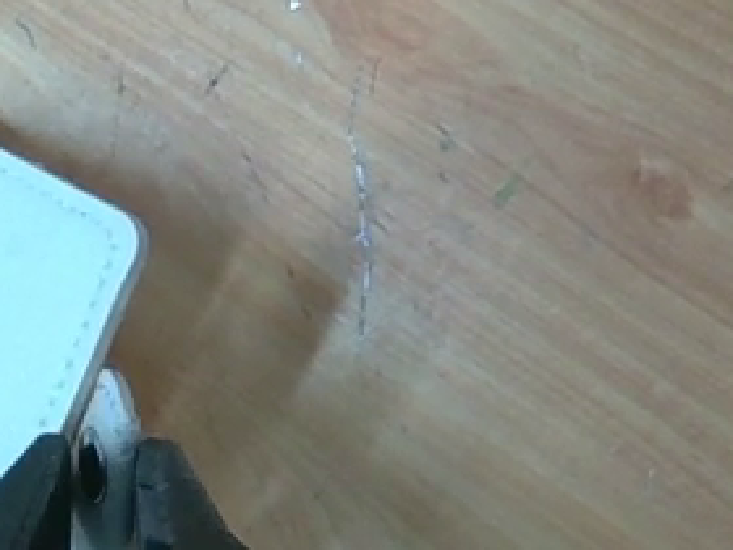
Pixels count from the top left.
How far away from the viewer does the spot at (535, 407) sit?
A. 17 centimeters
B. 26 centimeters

A.

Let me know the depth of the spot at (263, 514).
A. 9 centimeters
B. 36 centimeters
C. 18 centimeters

C.

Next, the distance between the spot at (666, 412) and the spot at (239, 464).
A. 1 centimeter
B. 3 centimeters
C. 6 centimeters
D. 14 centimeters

C.

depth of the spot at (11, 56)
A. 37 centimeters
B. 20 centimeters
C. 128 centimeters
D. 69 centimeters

B.

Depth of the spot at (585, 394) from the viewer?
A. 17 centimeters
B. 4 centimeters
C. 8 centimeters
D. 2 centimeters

A.

